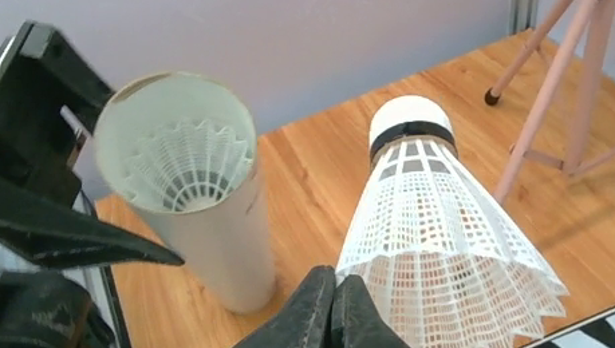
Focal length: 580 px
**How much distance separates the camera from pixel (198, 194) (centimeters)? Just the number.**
28.4

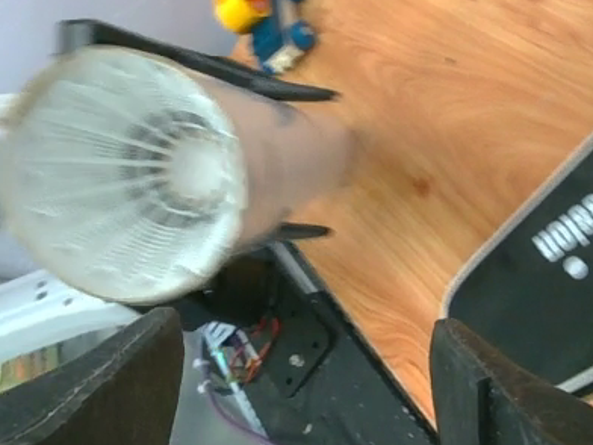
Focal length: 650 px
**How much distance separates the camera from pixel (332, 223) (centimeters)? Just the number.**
55.7

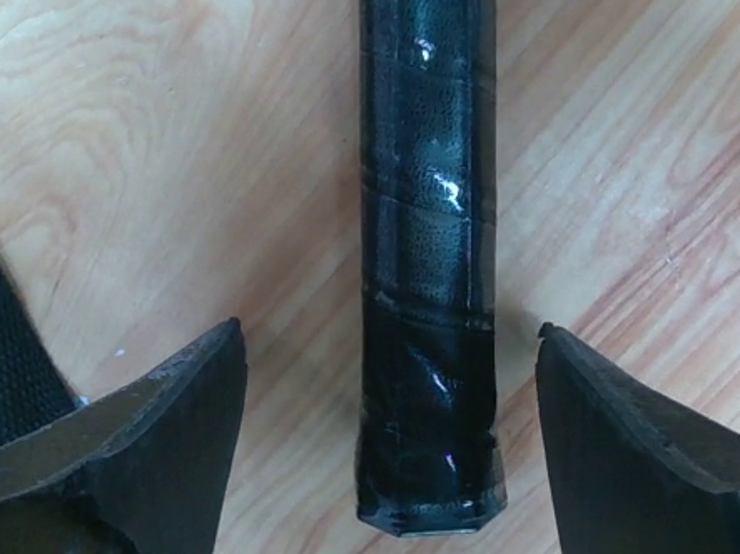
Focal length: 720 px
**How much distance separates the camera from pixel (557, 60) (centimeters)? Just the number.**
14.4

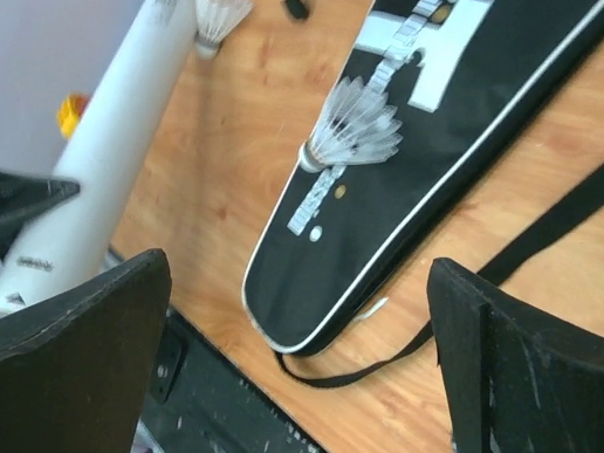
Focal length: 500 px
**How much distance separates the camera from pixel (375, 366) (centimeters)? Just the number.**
35.3

